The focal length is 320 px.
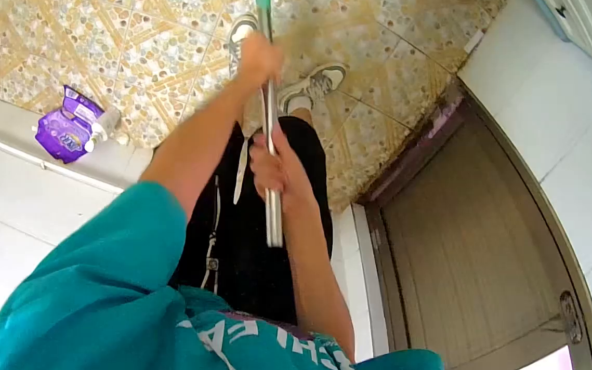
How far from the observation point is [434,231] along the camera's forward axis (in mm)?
1153

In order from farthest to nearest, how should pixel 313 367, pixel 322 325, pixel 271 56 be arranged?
pixel 271 56, pixel 322 325, pixel 313 367

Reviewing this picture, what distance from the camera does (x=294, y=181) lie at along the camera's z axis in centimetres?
46.1

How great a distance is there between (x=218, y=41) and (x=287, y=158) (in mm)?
698

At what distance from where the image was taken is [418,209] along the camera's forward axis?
1.258 metres

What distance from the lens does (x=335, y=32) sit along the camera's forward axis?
0.976 metres

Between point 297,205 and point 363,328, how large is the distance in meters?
0.878

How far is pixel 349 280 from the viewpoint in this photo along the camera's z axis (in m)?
1.305

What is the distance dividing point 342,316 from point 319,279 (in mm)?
67

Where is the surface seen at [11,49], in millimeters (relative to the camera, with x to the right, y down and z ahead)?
(-1081, -528, 778)

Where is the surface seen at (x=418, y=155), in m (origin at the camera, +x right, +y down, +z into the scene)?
(0.528, -0.118, 1.297)

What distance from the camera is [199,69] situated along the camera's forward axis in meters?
1.020

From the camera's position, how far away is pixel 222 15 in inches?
35.22

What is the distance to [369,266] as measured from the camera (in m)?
1.307

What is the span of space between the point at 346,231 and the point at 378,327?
0.467m

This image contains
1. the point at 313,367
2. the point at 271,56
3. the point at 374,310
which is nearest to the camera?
the point at 313,367

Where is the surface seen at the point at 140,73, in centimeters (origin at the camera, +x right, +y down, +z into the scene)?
(-54.8, -40.3, 99.4)

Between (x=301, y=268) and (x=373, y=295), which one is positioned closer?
(x=301, y=268)

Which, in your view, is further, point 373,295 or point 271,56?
point 373,295

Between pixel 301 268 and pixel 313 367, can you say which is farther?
pixel 301 268

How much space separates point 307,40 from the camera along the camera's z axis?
99.2 centimetres

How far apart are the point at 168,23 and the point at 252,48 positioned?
0.629m

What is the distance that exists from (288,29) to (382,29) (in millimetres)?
322
